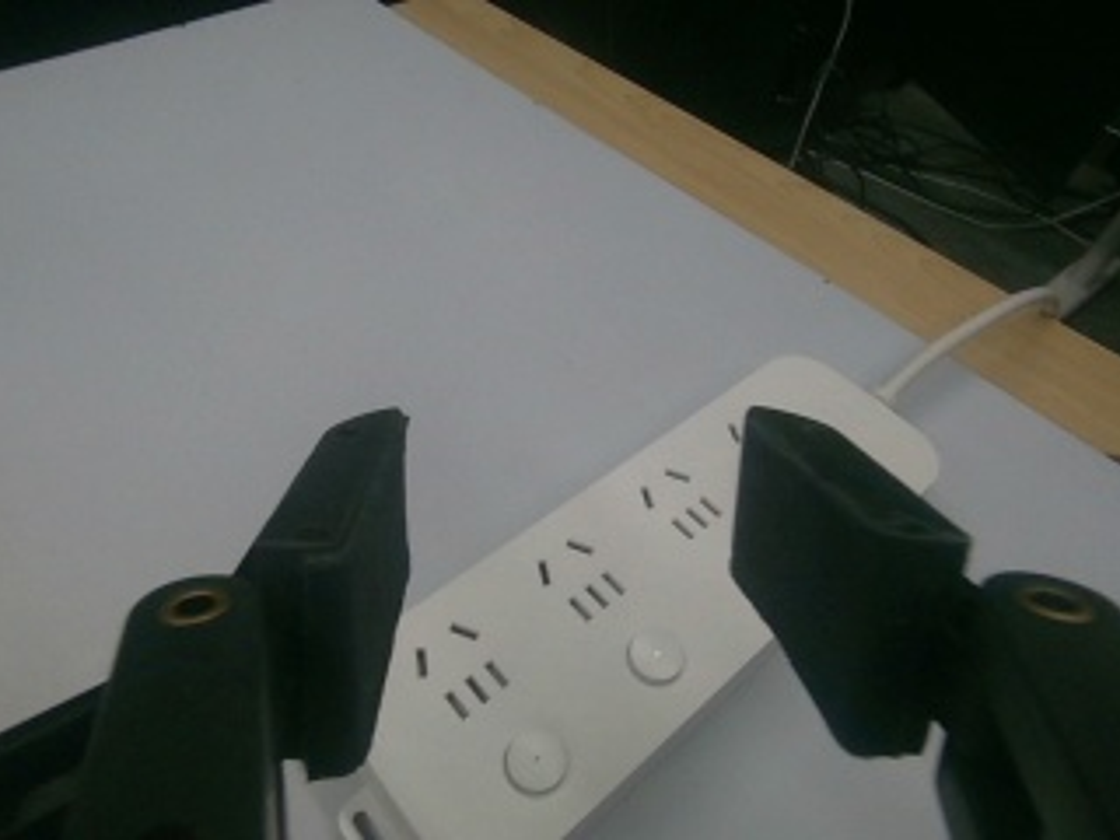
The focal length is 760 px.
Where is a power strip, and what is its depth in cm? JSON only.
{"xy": [624, 614], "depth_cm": 20.3}
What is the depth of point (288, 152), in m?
0.391
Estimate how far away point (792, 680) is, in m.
0.229
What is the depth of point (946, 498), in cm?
27.6
